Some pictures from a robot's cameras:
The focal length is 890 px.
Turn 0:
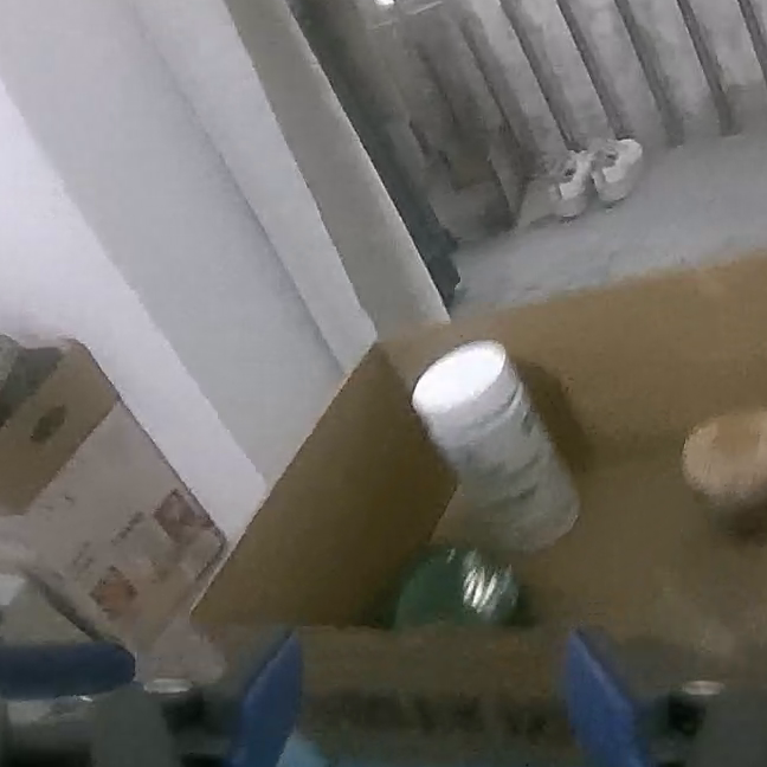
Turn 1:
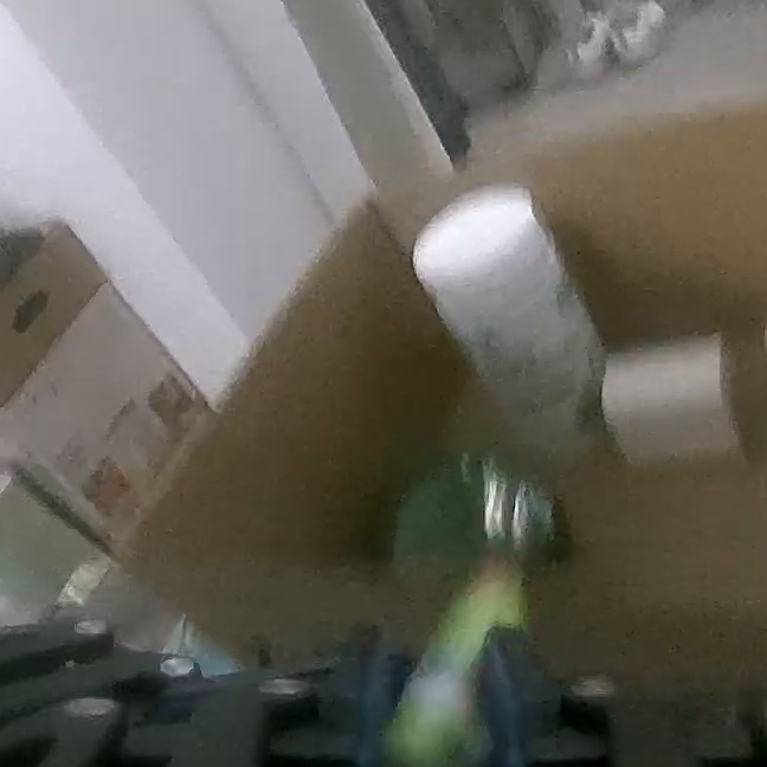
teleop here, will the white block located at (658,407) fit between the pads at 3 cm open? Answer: No.
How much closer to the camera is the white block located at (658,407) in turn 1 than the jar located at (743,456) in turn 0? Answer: 8.3 cm.
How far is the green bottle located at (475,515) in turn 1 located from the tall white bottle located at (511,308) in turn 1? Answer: 8.4 cm.
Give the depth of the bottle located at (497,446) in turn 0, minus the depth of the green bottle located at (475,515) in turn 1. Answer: 14.0 cm.
